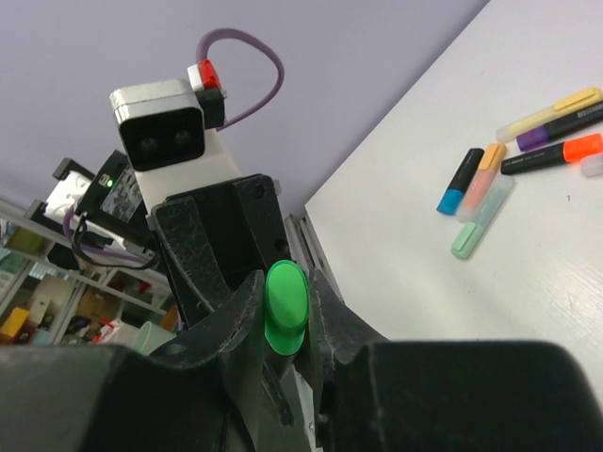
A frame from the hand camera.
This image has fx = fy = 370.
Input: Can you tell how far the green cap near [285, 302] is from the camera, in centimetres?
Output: 13.0 centimetres.
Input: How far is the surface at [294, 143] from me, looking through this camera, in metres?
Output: 0.781 metres.
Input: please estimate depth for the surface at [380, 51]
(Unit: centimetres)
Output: 71.3 centimetres.
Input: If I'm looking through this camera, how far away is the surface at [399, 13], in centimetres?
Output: 68.4 centimetres.
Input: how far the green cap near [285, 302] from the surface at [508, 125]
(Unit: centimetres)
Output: 47.8 centimetres.
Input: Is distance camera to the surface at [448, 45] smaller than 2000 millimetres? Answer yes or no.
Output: Yes.
